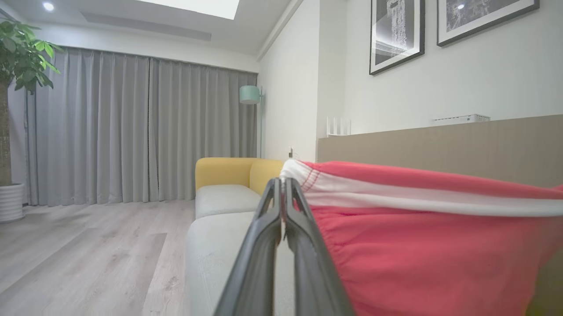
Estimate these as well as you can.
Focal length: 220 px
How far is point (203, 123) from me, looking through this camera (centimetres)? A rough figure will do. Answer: 322
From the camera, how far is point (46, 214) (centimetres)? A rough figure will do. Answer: 218
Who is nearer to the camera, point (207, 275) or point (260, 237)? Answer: point (260, 237)
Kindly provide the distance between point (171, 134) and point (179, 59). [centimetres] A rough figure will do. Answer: 107
